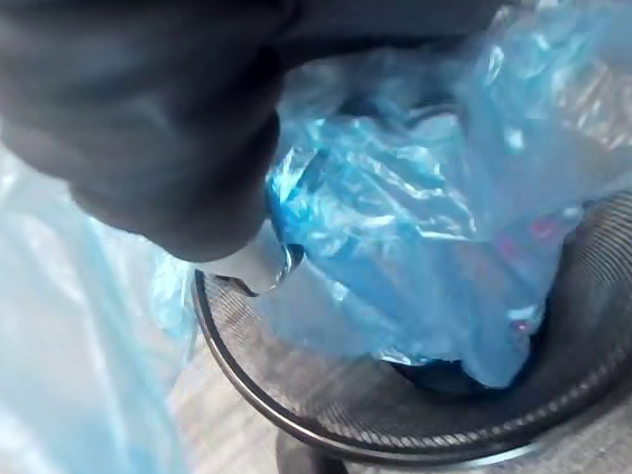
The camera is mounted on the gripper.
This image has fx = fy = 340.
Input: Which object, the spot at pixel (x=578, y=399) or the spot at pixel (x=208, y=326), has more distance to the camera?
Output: spot at pixel (x=208, y=326)
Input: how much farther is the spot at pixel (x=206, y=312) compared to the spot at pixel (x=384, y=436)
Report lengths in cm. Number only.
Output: 4.2
